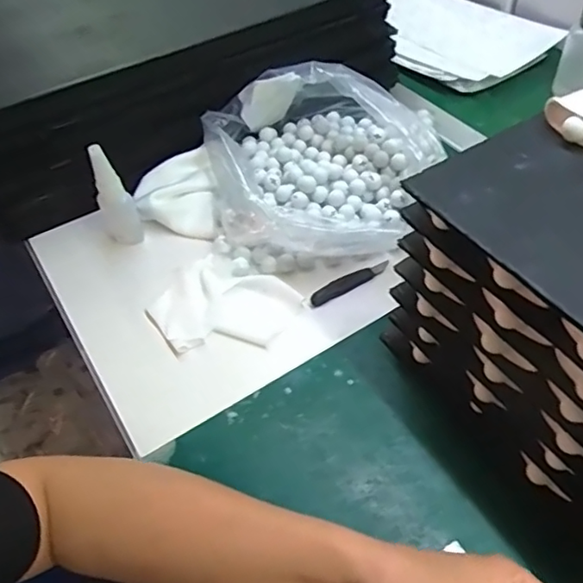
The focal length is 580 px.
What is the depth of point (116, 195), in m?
0.516
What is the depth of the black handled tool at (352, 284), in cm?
52.5
